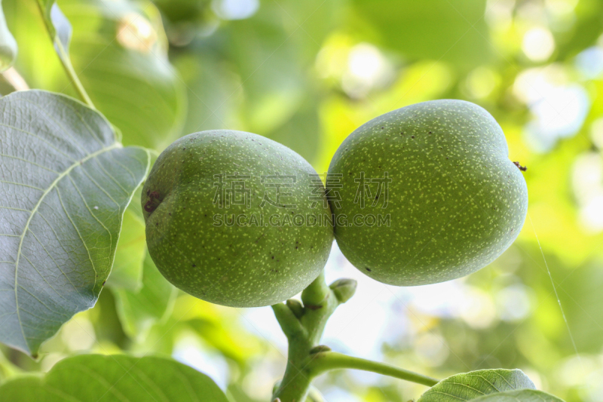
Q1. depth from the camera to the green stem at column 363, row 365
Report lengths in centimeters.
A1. 15.2 centimeters

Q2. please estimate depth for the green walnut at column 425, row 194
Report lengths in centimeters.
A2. 14.4 centimeters

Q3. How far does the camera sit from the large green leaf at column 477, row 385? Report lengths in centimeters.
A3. 14.3 centimeters

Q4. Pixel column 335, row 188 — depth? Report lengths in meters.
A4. 0.155 meters

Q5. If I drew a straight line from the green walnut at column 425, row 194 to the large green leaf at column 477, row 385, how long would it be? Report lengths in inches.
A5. 1.8 inches

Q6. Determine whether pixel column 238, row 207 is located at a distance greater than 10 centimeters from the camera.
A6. yes

